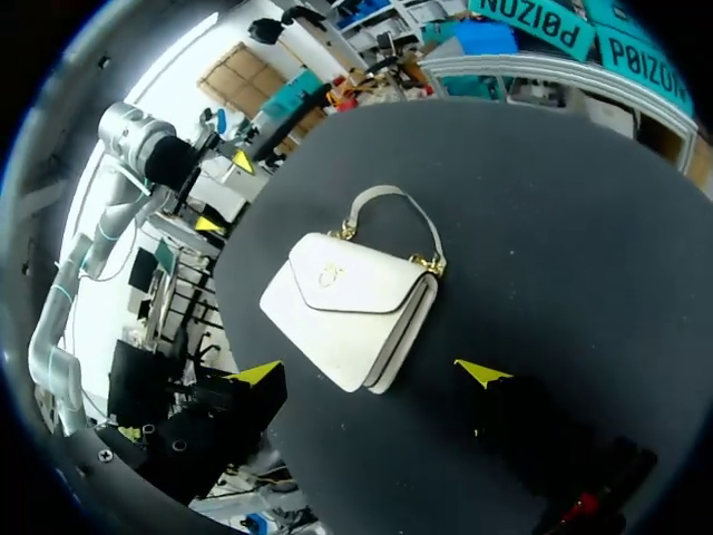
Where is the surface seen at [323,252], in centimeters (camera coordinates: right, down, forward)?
(-5.5, -2.9, 27.6)

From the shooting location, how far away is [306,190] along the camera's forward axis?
1.624 ft

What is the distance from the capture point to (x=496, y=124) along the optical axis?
28.2 centimetres

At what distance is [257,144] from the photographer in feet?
3.838

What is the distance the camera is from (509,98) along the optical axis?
694 millimetres

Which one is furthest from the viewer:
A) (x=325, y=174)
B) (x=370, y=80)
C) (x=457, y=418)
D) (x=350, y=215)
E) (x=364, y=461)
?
(x=370, y=80)

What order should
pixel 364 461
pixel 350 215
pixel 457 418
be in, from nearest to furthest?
pixel 457 418 < pixel 364 461 < pixel 350 215

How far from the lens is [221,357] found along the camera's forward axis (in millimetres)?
1935

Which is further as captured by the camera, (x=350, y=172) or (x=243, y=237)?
(x=243, y=237)

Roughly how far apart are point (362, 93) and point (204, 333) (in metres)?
3.824

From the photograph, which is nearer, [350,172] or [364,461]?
[364,461]

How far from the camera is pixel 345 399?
247 millimetres

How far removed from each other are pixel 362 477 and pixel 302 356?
182 mm

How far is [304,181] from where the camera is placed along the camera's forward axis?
0.523m

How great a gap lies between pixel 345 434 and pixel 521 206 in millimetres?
329

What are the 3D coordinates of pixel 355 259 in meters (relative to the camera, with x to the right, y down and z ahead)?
(-0.014, -0.019, 0.246)

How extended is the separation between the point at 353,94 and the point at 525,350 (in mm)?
3712

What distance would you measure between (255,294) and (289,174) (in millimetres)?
369

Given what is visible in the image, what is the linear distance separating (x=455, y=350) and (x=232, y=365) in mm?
2186

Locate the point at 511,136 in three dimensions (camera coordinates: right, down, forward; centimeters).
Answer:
(21.2, -21.0, 25.9)

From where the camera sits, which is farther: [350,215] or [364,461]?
[350,215]

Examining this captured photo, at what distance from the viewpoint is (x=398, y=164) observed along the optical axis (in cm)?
36.2

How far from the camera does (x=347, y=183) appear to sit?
41.6 centimetres
